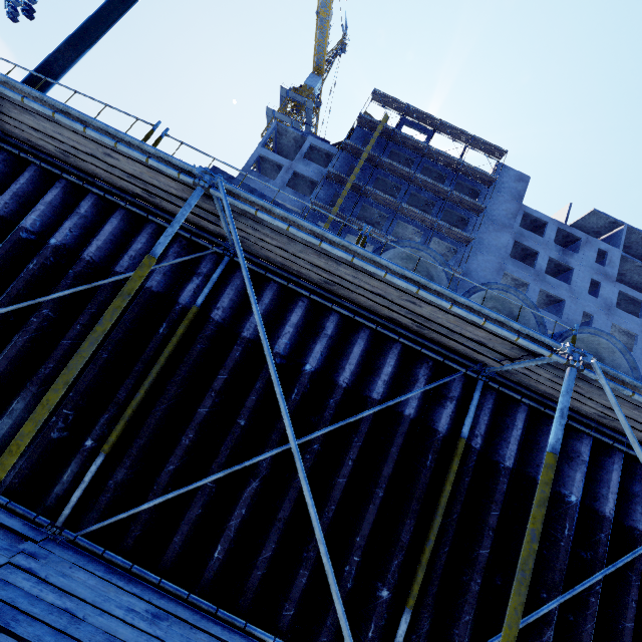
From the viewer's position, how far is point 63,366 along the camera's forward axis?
417cm

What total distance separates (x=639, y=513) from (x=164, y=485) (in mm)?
6318

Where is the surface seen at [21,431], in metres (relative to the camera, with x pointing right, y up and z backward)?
(-2.27, -0.84, -2.43)

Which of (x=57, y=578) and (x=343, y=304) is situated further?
(x=343, y=304)

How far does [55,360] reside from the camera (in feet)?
13.5

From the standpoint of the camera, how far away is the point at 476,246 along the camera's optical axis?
1309 inches

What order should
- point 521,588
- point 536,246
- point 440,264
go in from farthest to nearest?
1. point 536,246
2. point 440,264
3. point 521,588

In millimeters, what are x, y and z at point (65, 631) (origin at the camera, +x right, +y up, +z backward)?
(-2036, -2477, -2561)

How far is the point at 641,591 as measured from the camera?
14.0 ft

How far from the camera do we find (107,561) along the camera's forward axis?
3668 millimetres

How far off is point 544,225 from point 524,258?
14.0 ft

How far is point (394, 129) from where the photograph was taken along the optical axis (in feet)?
111

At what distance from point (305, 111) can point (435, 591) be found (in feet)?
194

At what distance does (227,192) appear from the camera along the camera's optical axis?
3359 mm

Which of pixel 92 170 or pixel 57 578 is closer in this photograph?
pixel 57 578

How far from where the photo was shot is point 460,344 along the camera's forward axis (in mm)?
4145

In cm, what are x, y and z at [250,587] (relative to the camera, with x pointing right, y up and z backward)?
(-82, -307, -371)

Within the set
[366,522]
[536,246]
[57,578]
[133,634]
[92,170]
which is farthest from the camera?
[536,246]

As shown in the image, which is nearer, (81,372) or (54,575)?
(54,575)

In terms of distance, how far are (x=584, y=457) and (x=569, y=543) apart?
44.2 inches

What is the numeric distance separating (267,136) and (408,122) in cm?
1615

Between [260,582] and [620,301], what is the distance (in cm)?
4698

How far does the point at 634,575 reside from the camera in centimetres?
417
